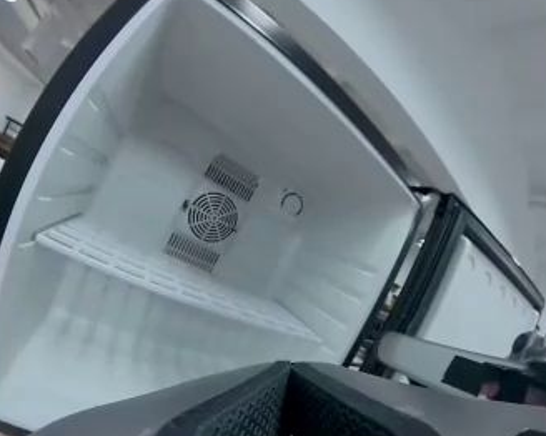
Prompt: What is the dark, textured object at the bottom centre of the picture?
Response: The gripper's fingers

Prompt: How far does the bare fridge at (162, 250) lie from the point of view of this shot? A rough figure will do. Reply in plain English.
Response: Roughly 15 inches.

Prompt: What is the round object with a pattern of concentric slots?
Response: A fan grille

Prompt: For the spot at (303, 310) and the spot at (431, 127), which is farther from the camera? Reply in plain English.
Response: It's the spot at (431, 127).

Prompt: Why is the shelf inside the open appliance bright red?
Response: The shelf is not red; it is white.

Prompt: Give me the range from the camera to the spot at (463, 305). A rough figure will do. Reply in plain English.
Response: 11 inches.

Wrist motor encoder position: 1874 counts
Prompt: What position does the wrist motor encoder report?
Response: The wrist motor encoder reports a position of 1874 counts.

Prompt: Say how far the spot at (188, 205) is from the bare fridge at (162, 250). A rough figure will do. Reply in plain English.
Response: Close to 3 inches.

